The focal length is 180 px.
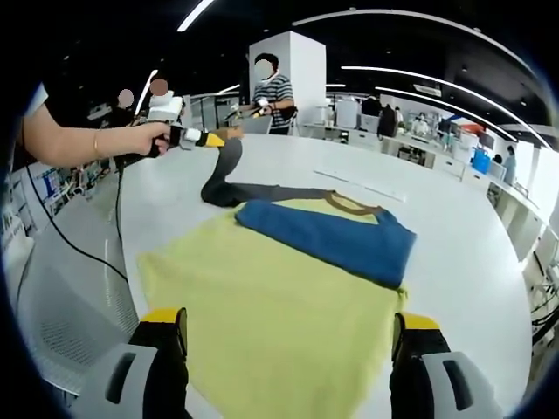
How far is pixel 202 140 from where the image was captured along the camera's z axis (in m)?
0.321

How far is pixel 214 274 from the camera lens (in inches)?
9.44

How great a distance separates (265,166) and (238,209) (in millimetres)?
333

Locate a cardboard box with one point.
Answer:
[225,134]

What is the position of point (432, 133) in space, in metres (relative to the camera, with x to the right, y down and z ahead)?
(3.932, -2.454, 3.378)

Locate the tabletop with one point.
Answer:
(455,253)

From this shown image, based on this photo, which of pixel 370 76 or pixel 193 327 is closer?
pixel 193 327

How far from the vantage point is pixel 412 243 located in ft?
0.910

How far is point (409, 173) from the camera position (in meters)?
0.626

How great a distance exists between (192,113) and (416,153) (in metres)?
6.343

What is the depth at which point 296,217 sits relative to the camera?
1.112 ft

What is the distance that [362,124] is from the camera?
2045mm

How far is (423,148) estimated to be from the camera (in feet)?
5.407

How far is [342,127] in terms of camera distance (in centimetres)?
221.9

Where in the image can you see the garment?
[262,305]

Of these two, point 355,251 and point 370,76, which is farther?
point 370,76

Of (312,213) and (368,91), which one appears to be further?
(368,91)

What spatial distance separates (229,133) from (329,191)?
1.118 m

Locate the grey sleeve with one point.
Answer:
(222, 179)

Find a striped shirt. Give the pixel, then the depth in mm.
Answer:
(272, 97), 1403 mm

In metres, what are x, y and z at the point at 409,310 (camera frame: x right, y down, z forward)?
(0.155, 0.109, 0.179)

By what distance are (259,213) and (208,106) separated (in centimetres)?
609.5
